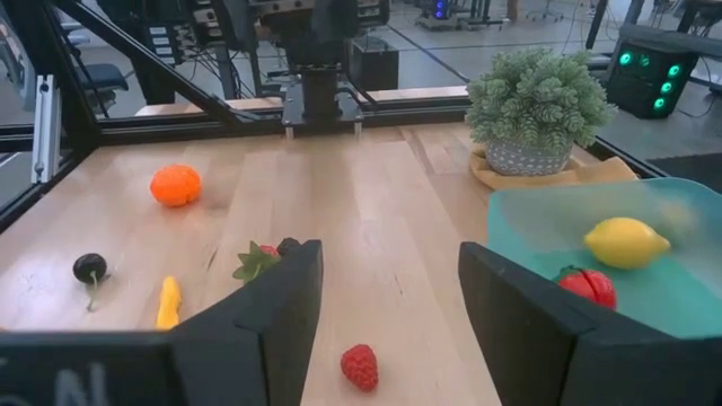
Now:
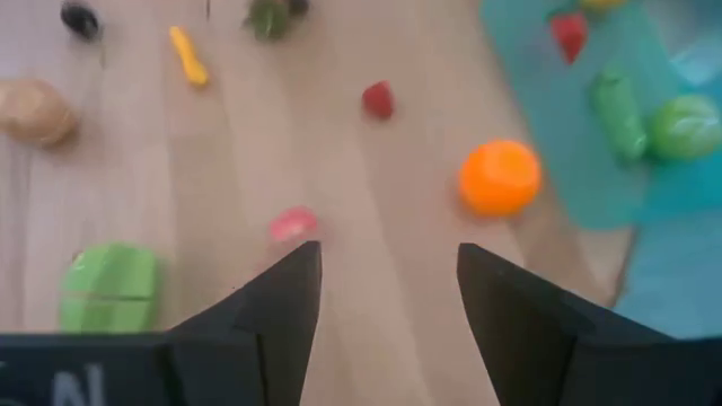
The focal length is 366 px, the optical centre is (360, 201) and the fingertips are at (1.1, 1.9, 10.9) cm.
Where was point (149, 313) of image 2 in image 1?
out of view
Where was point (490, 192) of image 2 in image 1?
out of view
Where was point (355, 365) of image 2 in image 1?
out of view
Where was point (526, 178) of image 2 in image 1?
out of view
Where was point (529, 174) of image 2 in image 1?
out of view
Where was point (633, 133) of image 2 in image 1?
out of view
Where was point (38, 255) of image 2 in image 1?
out of view
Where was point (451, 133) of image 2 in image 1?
out of view
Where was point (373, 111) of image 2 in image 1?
[351, 380]
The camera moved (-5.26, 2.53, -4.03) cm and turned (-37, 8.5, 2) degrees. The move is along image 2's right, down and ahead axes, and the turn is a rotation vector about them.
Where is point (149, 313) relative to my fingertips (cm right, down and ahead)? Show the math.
Match in image 1: out of view, so can't triangulate
Depth by eye ≈ 21.3 cm
Right of the camera = (x - centre x) × depth / focal length = (149 - 360) × 21.3 / 366 = -12.3 cm
Down from the camera = (y - centre y) × depth / focal length = (313 - 201) × 21.3 / 366 = 6.5 cm
From the fingertips = (right, down, depth) - fingertips = (-12.3, 6.5, 21.3) - (1.1, 1.9, 10.9) = (-13.4, 4.6, 10.4) cm
Is that point where the fingertips would close? no
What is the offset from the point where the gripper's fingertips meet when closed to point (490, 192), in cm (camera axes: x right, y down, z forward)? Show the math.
Match in image 1: out of view, so can't triangulate
Depth by eye ≈ 24.4 cm
Right of the camera = (x - centre x) × depth / focal length = (490 - 360) × 24.4 / 366 = 8.7 cm
Down from the camera = (y - centre y) × depth / focal length = (192 - 201) × 24.4 / 366 = -0.6 cm
From the fingertips = (right, down, depth) - fingertips = (8.7, -0.6, 24.4) - (1.1, 1.9, 10.9) = (7.6, -2.5, 13.5) cm
Is that point where the fingertips would close? no
